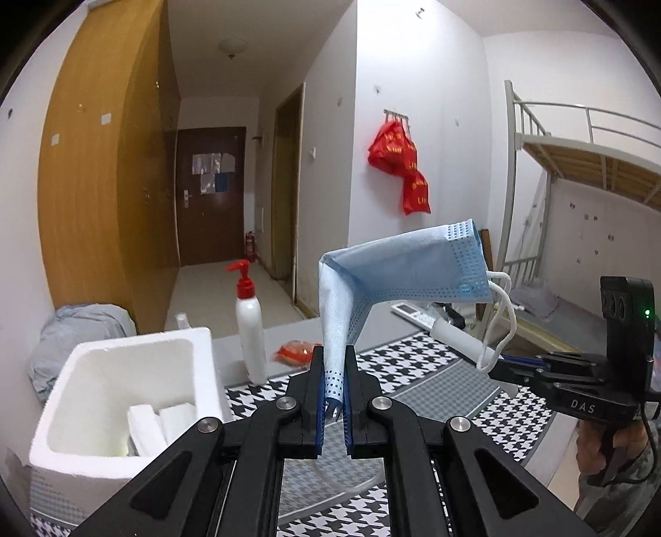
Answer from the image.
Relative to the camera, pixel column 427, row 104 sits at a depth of 135.4 centimeters.
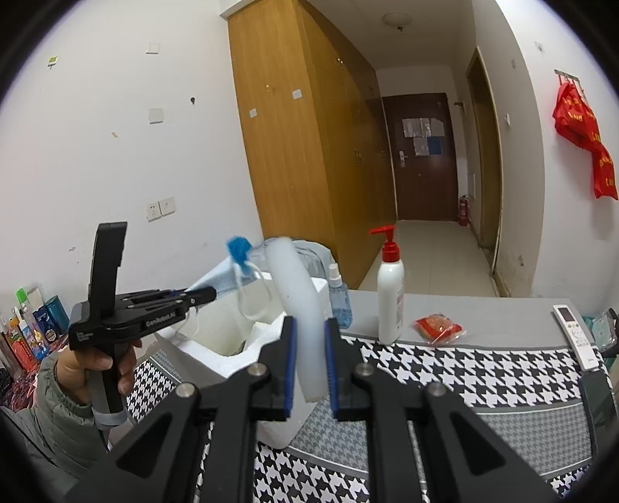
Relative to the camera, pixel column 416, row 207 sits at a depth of 345.9 centimeters.
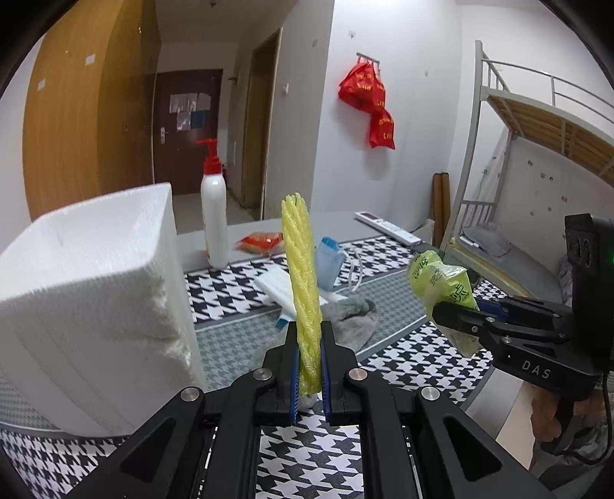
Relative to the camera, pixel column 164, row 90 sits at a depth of 221.6 centimeters.
